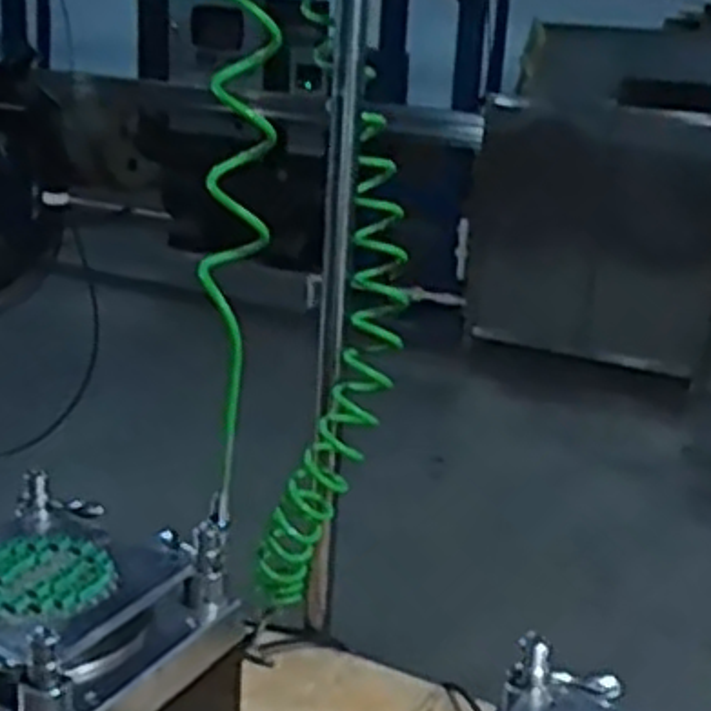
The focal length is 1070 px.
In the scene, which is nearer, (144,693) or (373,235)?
(144,693)

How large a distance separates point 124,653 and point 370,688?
0.420 m

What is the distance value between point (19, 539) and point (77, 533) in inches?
1.74

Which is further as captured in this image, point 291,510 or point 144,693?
point 291,510

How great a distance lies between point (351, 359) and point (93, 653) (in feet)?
1.469

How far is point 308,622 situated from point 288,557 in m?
0.079

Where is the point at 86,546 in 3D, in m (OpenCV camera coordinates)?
(-0.209, 0.148, 0.838)

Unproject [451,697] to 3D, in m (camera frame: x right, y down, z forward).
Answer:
(0.102, 0.360, 1.128)

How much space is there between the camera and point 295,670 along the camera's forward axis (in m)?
1.174

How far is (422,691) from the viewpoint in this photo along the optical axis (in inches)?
44.43

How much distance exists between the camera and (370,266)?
112.6 cm

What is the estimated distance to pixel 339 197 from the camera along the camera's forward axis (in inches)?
41.34

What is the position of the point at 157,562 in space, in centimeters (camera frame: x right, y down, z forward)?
(-15.2, 15.9, 82.9)

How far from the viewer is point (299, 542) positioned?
1.166 metres

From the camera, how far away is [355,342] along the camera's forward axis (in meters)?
1.111

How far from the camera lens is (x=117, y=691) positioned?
0.734 metres

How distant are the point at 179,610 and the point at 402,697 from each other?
383 millimetres

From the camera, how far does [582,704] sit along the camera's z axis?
0.692 meters

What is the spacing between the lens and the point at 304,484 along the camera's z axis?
114.6 cm

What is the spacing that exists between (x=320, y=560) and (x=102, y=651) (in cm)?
45.5

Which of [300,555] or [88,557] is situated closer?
[88,557]
